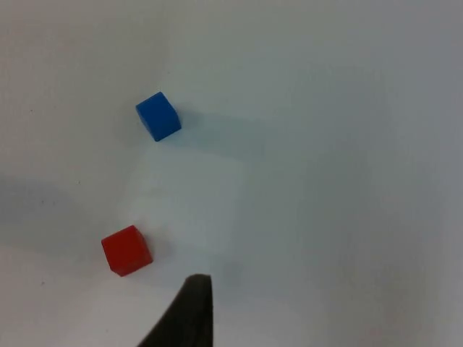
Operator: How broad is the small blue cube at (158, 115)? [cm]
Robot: 3.0 cm
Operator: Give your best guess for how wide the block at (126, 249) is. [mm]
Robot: 32 mm
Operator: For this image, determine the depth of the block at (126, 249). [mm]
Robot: 360 mm
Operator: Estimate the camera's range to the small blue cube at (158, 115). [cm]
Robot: 40.1 cm
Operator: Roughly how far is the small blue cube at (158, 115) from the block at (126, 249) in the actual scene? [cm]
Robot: 12.5 cm
